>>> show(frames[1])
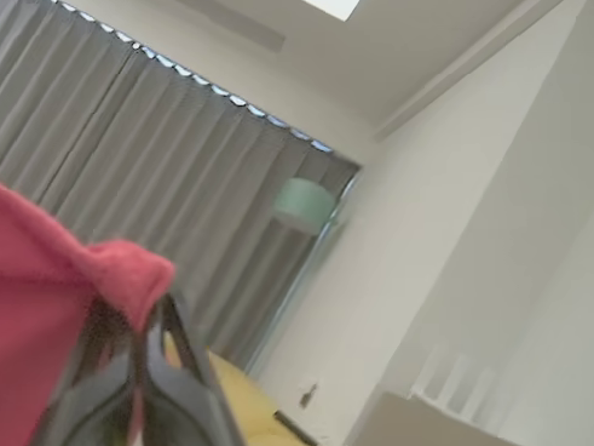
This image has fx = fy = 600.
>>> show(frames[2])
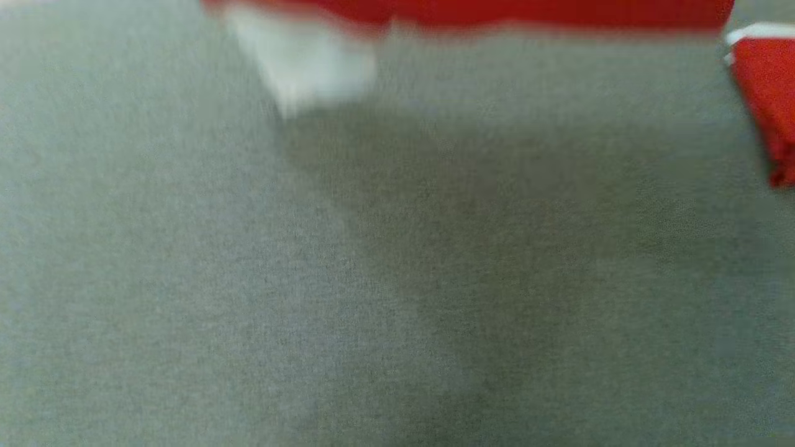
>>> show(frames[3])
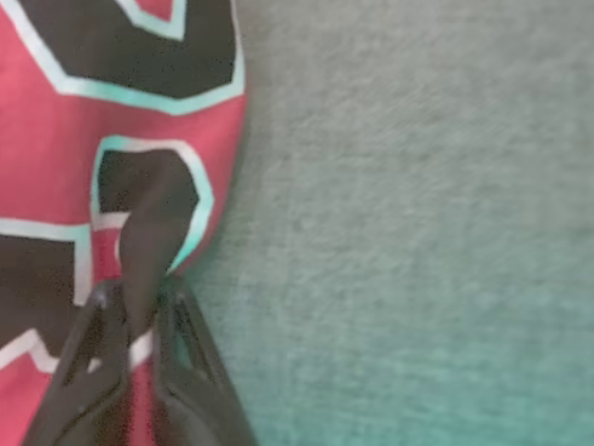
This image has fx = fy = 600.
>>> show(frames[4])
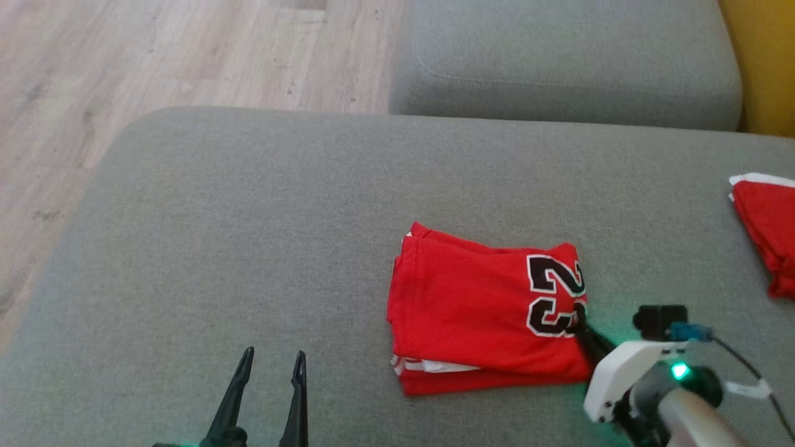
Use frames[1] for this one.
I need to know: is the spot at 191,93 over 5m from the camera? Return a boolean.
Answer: false
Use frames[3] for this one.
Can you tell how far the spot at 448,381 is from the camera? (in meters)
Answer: 0.09m
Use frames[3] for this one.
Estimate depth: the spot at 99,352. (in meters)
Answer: 0.08m
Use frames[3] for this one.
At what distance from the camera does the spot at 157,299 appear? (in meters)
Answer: 0.09m
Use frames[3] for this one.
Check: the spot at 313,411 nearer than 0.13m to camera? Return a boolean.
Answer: true
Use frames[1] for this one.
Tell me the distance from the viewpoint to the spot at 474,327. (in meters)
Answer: 1.72m
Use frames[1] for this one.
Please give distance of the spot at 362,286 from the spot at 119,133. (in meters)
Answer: 1.91m
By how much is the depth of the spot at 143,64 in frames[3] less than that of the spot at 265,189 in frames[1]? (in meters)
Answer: 3.54m
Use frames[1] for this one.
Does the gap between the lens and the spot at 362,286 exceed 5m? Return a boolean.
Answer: false
